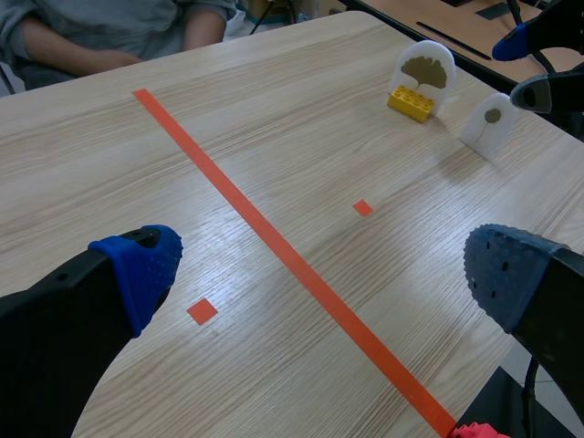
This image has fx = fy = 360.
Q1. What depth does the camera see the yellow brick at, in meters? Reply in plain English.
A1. Its depth is about 0.545 meters.

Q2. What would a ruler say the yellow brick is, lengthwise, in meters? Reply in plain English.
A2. I make the yellow brick about 0.066 meters.

